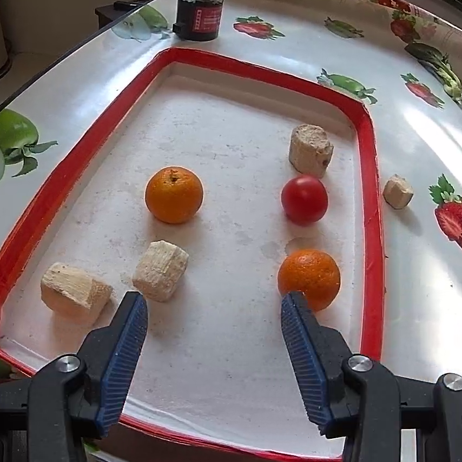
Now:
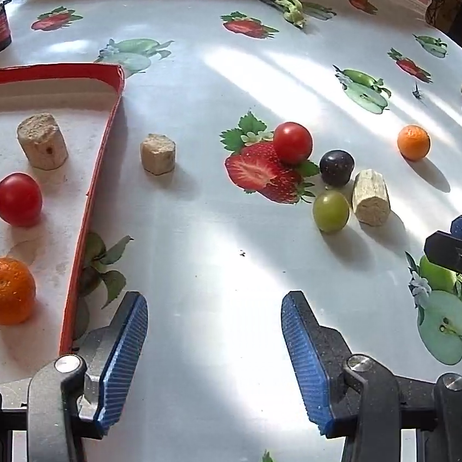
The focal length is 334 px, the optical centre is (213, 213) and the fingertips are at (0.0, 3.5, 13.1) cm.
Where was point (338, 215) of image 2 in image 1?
out of view
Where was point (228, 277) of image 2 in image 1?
[444, 301]
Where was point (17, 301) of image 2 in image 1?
[334, 291]
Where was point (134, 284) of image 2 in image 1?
[391, 293]
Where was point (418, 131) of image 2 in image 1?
out of view
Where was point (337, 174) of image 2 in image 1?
out of view
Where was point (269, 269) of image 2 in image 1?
out of view
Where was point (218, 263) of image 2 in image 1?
[438, 289]
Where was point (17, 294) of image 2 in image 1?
[337, 285]
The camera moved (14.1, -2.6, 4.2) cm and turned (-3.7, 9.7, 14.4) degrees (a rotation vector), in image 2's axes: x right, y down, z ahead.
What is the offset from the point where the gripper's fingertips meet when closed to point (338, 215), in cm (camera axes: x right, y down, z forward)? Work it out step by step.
In image 1: out of view, so can't triangulate
Depth ≈ 20.5 cm
Right of the camera ≈ 8.1 cm
Down from the camera ≈ 0.2 cm
Offset = (right, down, depth) − fingertips = (8.1, 0.2, 20.5) − (0.0, 3.5, 13.1) = (8.1, -3.3, 7.4) cm
Between the fingers? no
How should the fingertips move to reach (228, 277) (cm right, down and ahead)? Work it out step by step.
In image 1: (444, 301)
Lens distortion: too large to triangulate
Depth ≈ 19.2 cm
Right of the camera = (x − centre x) × depth / focal length = (228 − 213) × 19.2 / 334 = 0.9 cm
Down from the camera = (y − centre y) × depth / focal length = (277 − 213) × 19.2 / 334 = 3.7 cm
Offset = (right, down, depth) − fingertips = (0.9, 3.7, 19.2) − (0.0, 3.5, 13.1) = (0.9, 0.2, 6.1) cm
Between the fingers? no
